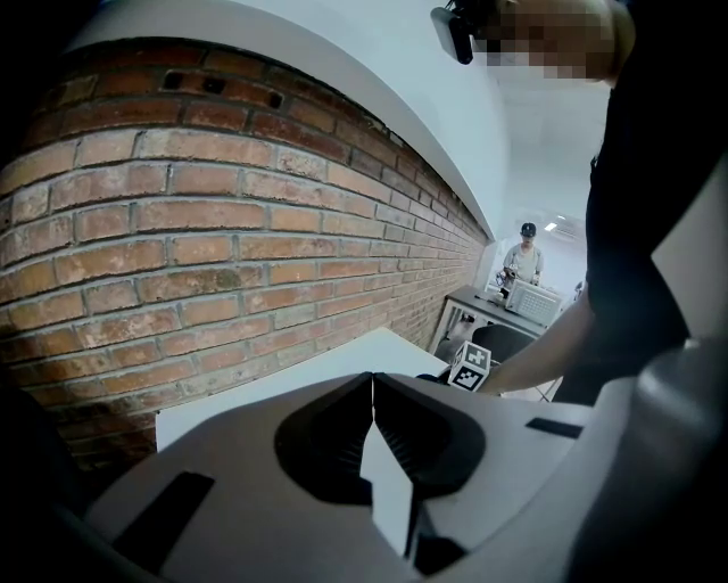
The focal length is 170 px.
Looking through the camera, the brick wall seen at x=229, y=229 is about 25.0 centimeters away.
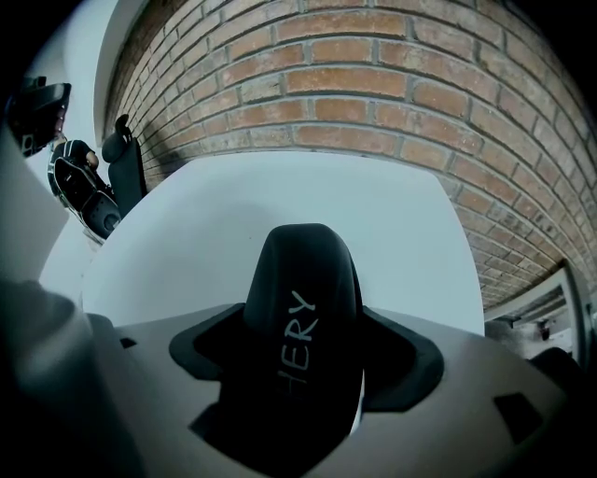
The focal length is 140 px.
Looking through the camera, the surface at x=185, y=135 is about 38.5 centimeters away.
